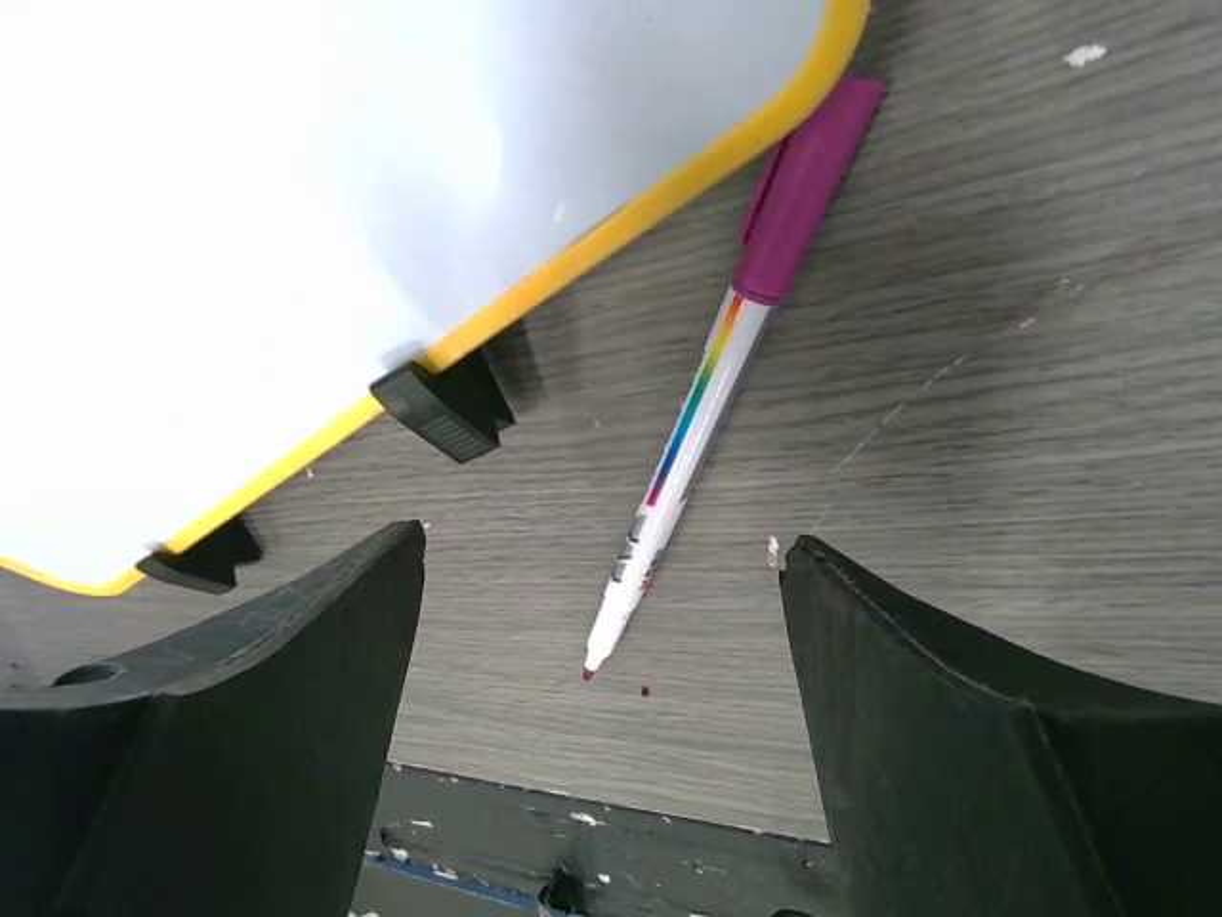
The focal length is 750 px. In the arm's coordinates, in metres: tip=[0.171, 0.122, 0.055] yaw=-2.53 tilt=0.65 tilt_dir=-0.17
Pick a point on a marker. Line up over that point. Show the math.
Marker: pixel (808, 163)
Going straight down, the gripper lands at: (675, 477)
Offset right in the picture ~ 0.025 m
Offset up in the picture ~ 0.072 m
Picture right, in the arm's axes = (cos(yaw), sin(yaw)) = (cos(-2.53), sin(-2.53)) = (-0.819, -0.574)
Picture up, in the arm's axes = (-sin(yaw), cos(yaw)) = (0.574, -0.819)
Move = offset right * picture right + offset up * picture up = 0.025 * (-0.819, -0.574) + 0.072 * (0.574, -0.819) = (0.021, -0.073) m
Goal = tip + move = (0.171, 0.122) + (0.021, -0.073) = (0.192, 0.049) m
Length of the move = sqrt(0.021**2 + (-0.073)**2) = 0.076 m
Already lined up (within 0.02 m)? 0.076 >= 0.02, so no
